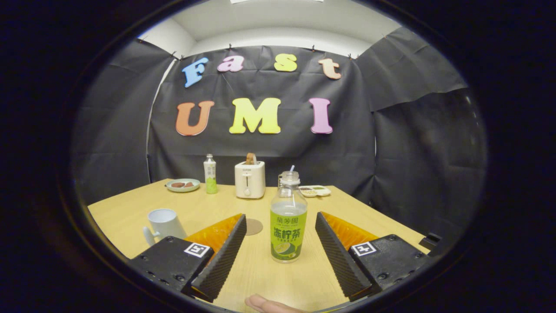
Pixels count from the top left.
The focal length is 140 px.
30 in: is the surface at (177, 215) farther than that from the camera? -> No
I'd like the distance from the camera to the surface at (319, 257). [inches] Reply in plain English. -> The surface at (319, 257) appears at a camera distance of 8.3 in.
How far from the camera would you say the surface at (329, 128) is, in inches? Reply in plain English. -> The z-distance from the camera to the surface at (329, 128) is 35.7 in.
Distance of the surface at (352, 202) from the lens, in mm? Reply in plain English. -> From where the picture was taken, the surface at (352, 202) is about 503 mm away.
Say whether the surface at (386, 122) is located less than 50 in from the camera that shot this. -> Yes
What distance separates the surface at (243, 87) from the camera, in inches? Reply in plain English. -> The depth of the surface at (243, 87) is 34.1 in.
